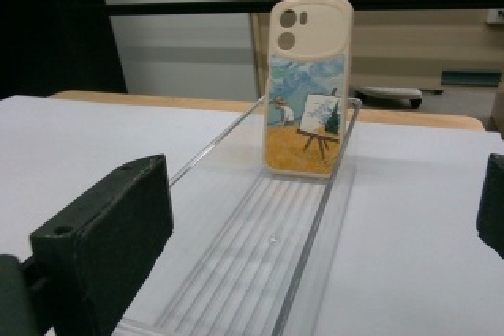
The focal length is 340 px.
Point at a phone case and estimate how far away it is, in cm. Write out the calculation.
Position in the image: (310, 22)
Edge pixels: (267, 83), (346, 88)
Apparent span = √((346 − 267)² + (88 − 83)²) = 79 px
Physical span ≈ 7.7 cm
Depth = focal length × physical span ÷ apparent span = 340 × 7.7 ÷ 79 = 33.1 cm
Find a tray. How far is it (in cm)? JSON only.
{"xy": [236, 283], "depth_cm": 22.7}
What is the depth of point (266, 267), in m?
0.237
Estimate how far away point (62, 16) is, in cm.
140.5
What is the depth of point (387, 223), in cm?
27.3
